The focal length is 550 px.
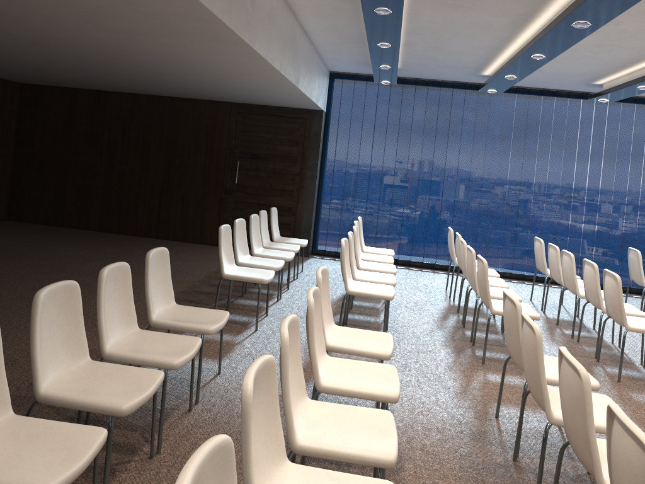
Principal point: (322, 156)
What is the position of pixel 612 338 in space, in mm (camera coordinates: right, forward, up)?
(3079, 5859, -1931)

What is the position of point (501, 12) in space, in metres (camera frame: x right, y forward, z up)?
(1.66, 5.11, 1.34)

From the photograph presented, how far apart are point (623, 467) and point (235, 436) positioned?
2.12 metres

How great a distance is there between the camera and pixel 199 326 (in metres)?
3.57

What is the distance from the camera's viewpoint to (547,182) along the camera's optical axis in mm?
8940

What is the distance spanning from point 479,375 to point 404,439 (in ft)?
4.70

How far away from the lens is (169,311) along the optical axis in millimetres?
3875

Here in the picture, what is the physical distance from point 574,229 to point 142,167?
23.9 feet

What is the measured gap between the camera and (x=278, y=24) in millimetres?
5215

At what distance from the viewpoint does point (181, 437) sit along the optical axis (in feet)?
10.1

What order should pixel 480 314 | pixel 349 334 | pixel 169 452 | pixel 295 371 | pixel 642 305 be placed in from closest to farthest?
pixel 295 371, pixel 169 452, pixel 349 334, pixel 480 314, pixel 642 305

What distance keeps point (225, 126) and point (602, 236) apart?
252 inches

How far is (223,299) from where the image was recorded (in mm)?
6063

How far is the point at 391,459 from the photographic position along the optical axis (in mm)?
2192

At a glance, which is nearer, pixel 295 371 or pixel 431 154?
pixel 295 371

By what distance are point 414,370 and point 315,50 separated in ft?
15.2

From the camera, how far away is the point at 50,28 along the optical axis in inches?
176

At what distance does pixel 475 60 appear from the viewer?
7319 millimetres

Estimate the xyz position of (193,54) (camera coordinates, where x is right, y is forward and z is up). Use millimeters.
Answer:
(-1176, 5015, 928)

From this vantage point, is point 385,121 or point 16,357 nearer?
point 16,357

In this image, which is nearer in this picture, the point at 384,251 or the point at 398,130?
the point at 384,251

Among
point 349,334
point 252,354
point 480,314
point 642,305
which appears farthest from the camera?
point 642,305

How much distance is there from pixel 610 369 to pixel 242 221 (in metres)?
3.87
